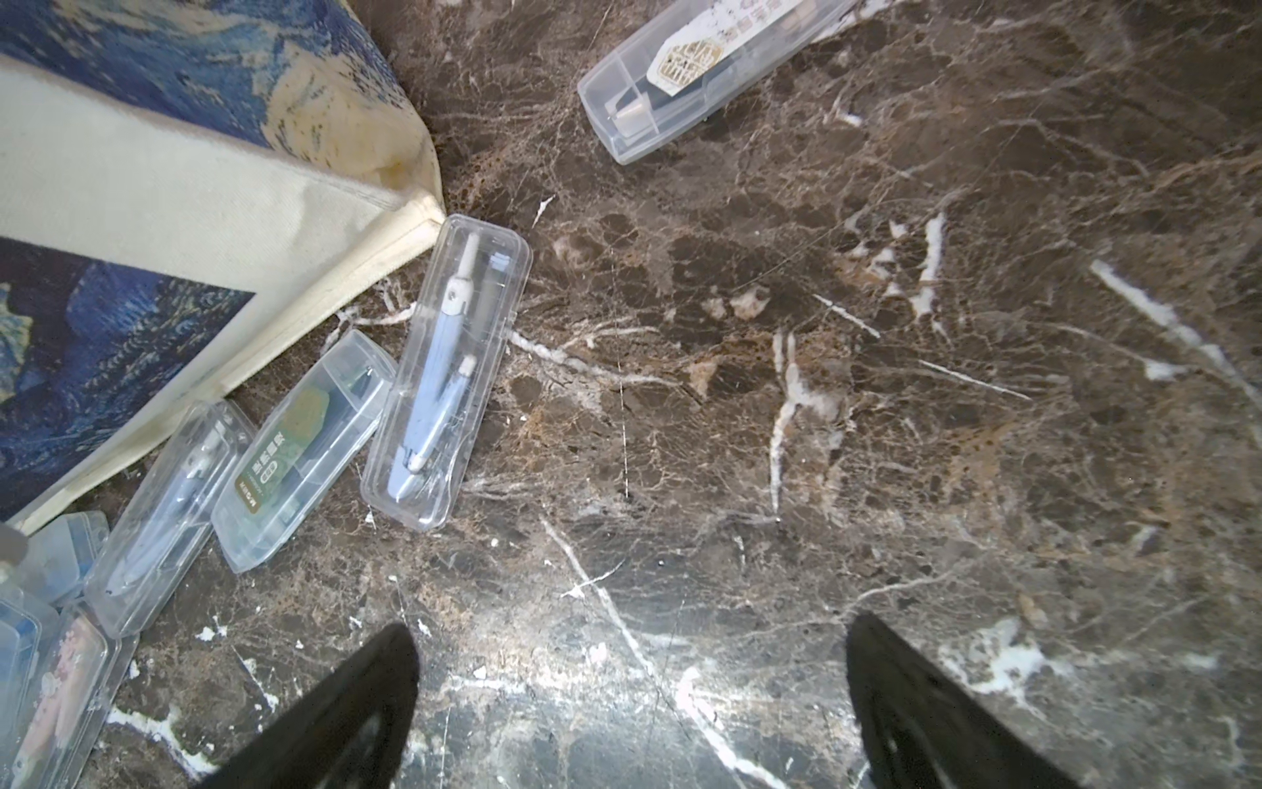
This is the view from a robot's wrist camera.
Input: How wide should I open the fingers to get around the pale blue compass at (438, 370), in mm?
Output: Roughly 47mm.
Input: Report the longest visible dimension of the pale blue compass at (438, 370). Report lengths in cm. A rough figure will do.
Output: I'd say 14cm.
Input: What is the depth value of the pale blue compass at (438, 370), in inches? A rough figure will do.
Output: It's about 8in away.
